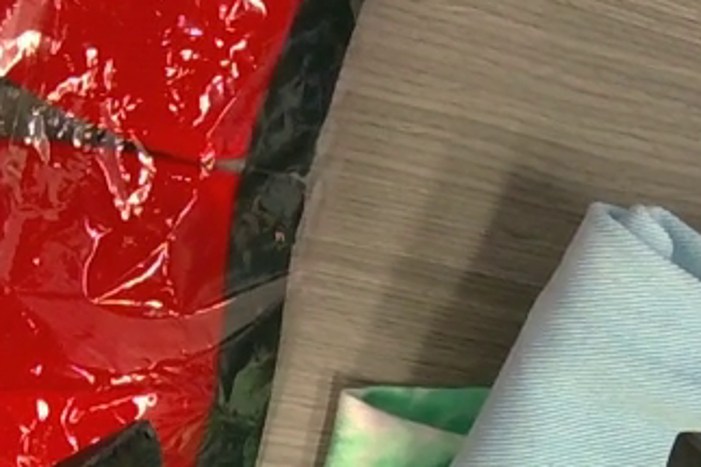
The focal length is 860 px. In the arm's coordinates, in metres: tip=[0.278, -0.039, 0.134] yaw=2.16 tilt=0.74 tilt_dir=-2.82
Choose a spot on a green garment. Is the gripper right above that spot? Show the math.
Green garment: pixel (398, 435)
Where the gripper would land: (334, 333)
Error right in the picture ~ 0.017 m
Error up in the picture ~ -0.030 m
Picture right, in the arm's axes = (cos(yaw), sin(yaw)) = (cos(2.16), sin(2.16)) = (-0.556, 0.831)
Picture up, in the arm's axes = (-sin(yaw), cos(yaw)) = (-0.831, -0.556)
Move = error right * picture right + error up * picture up = 0.017 * (-0.556, 0.831) + (-0.030) * (-0.831, -0.556) = (0.015, 0.031) m
Target = tip + move = (0.278, -0.039) + (0.015, 0.031) = (0.293, -0.008) m
Distance to move = sqrt(0.015**2 + 0.031**2) = 0.034 m
Lined up (within 0.02 m)? 0.034 >= 0.02, so no
